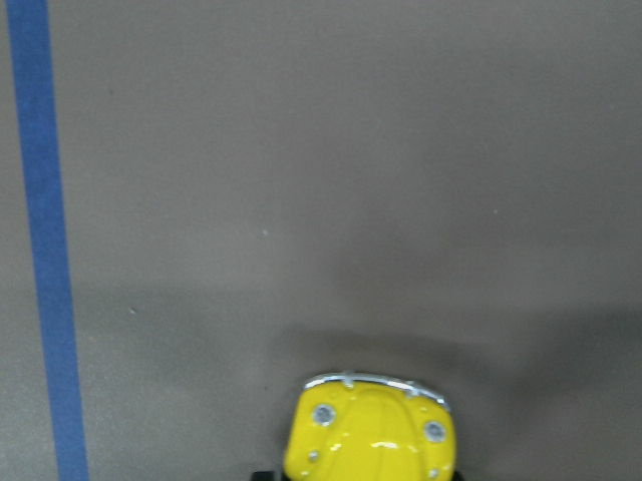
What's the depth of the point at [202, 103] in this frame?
12.3 cm
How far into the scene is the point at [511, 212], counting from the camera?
13.2 cm
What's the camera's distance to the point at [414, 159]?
12.7 cm
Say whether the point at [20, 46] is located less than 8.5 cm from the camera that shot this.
no
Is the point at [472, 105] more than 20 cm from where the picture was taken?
no
